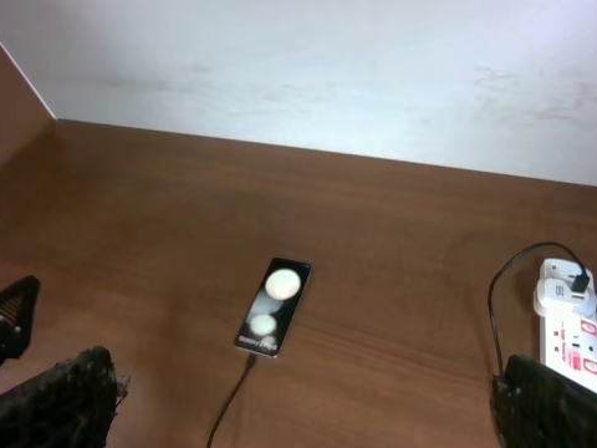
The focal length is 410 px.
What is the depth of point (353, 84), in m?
0.731
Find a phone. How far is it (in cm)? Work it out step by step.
Pixel: (269, 316)
Opposite edges: (254, 352), (291, 260)
Span in pixels = sqrt((291 - 254)^2 + (352 - 260)^2) = 99 px
True span: about 16.2 cm
Depth = focal length * true span / span in pixels = 410 * 16.2 / 99 = 67.1 cm
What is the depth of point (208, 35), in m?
0.753
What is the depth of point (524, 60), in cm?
60.8
